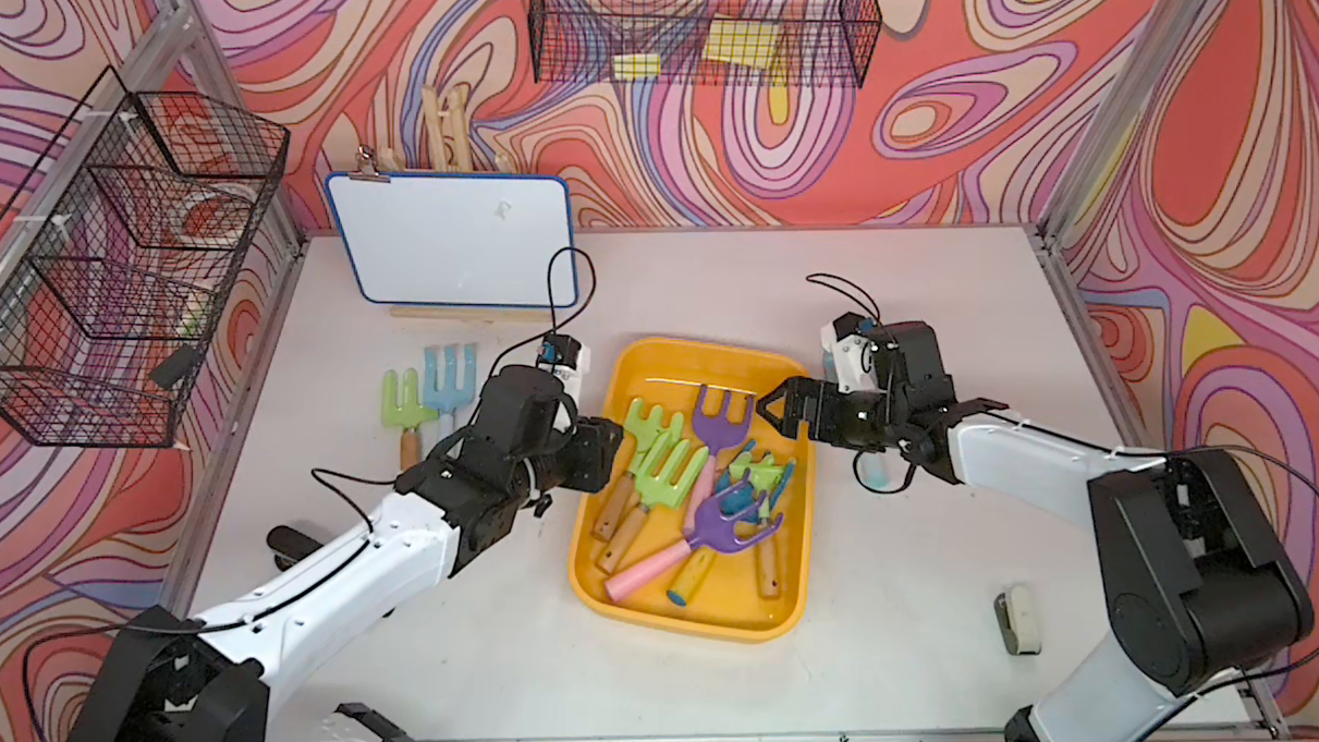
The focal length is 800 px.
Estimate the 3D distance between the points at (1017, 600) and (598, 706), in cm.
45.0
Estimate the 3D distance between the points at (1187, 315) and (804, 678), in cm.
63.6
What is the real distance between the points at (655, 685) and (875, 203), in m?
0.771
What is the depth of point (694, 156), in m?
1.174
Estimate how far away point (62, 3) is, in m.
0.781
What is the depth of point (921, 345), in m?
0.755
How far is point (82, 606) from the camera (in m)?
0.818
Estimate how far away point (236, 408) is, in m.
1.088
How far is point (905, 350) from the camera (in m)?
0.751
